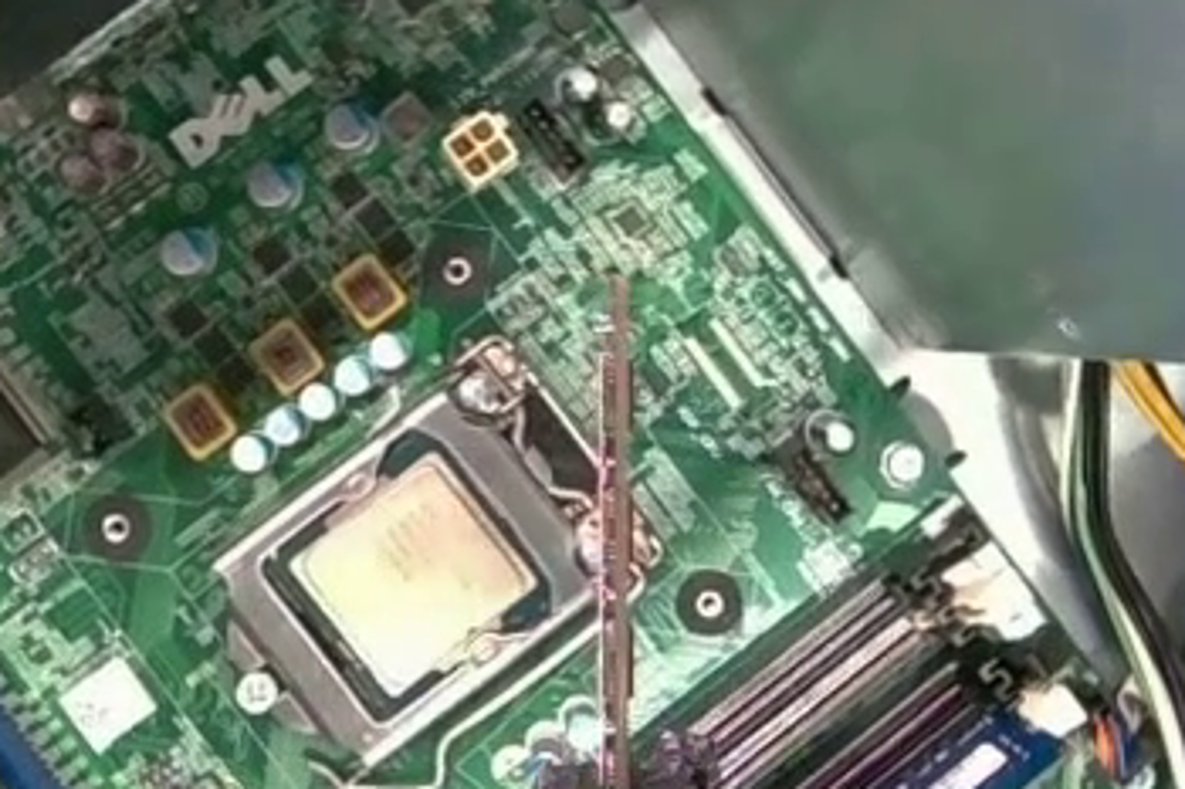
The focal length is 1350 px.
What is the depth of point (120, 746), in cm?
23.6
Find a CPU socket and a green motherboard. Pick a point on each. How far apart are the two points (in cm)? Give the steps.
CPU socket: pixel (414, 580), depth ≈ 23.4 cm
Green motherboard: pixel (204, 404), depth ≈ 23.1 cm
Difference in the image plane ≈ 4.7 cm
Depth difference = 23.4 − 23.1 = 0.3 cm
Distance = √(difference in the image plane² + depth difference²) = √(4.7² + 0.3²) = 4.7 cm
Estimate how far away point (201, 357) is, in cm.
23.9
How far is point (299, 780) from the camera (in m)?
0.238
